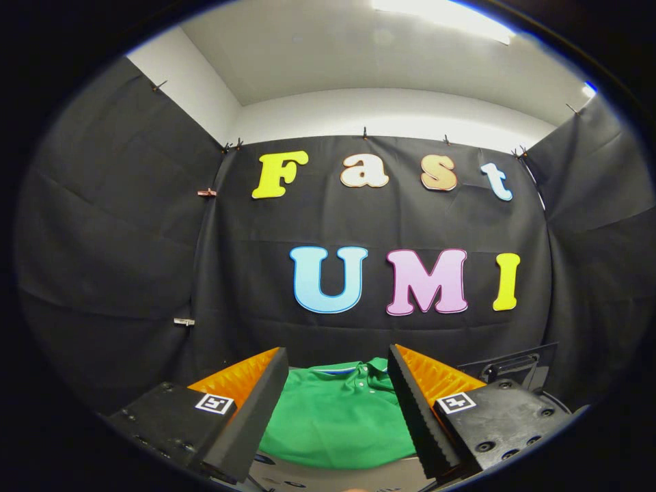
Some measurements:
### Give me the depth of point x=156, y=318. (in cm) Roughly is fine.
about 71 cm

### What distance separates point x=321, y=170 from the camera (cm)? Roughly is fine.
about 113 cm

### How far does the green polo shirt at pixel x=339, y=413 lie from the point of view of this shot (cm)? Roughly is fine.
about 26 cm

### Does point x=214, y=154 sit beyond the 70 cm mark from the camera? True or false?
true

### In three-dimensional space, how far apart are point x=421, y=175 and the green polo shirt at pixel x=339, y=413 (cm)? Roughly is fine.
about 118 cm

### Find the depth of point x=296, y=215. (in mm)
about 1069 mm

